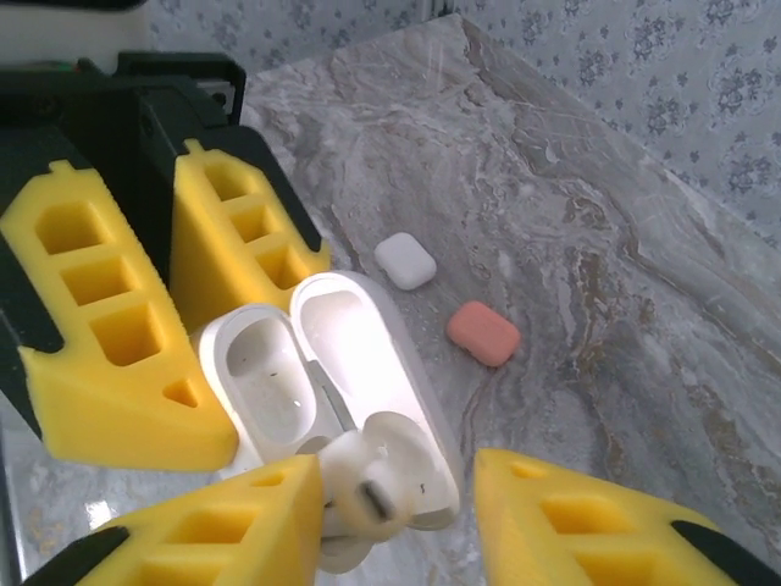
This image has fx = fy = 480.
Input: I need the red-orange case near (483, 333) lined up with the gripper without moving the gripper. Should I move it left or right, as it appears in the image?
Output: left
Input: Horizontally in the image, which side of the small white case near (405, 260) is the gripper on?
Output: left
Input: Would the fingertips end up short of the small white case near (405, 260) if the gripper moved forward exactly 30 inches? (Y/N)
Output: N
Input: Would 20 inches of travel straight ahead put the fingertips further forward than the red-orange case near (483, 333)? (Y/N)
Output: Y
